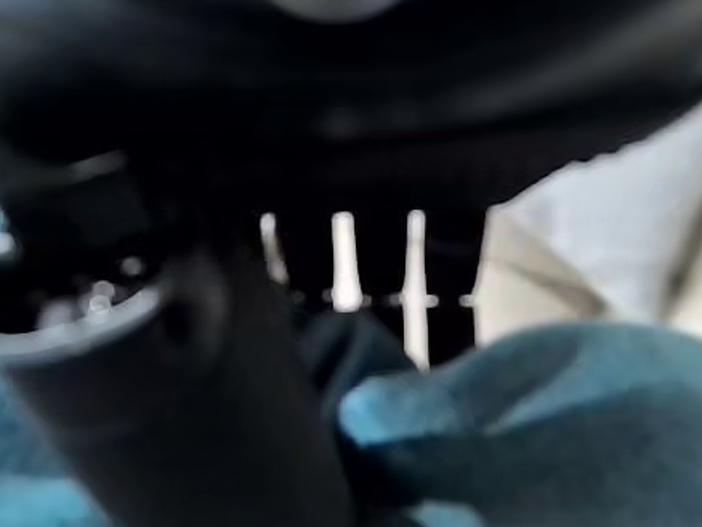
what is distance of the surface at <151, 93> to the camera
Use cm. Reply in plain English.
The surface at <151, 93> sits 5.7 centimetres from the camera.
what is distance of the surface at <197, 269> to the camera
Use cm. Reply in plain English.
The surface at <197, 269> sits 6.9 centimetres from the camera.
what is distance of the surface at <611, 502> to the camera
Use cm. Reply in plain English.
The surface at <611, 502> sits 9.4 centimetres from the camera.
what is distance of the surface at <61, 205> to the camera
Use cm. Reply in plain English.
The surface at <61, 205> sits 6.5 centimetres from the camera.
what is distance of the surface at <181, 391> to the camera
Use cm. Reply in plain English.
The surface at <181, 391> sits 7.0 centimetres from the camera.
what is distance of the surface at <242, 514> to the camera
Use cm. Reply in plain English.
The surface at <242, 514> sits 8.4 centimetres from the camera.
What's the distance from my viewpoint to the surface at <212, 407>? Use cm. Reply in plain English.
The distance from the camera to the surface at <212, 407> is 7.3 centimetres.
